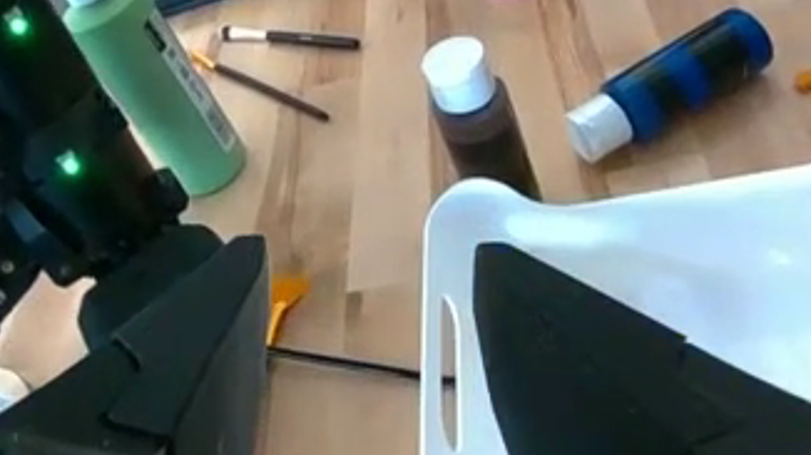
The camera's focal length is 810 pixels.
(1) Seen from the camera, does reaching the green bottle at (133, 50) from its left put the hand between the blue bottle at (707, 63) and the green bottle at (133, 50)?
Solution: no
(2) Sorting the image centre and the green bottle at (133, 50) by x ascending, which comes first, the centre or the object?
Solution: the object
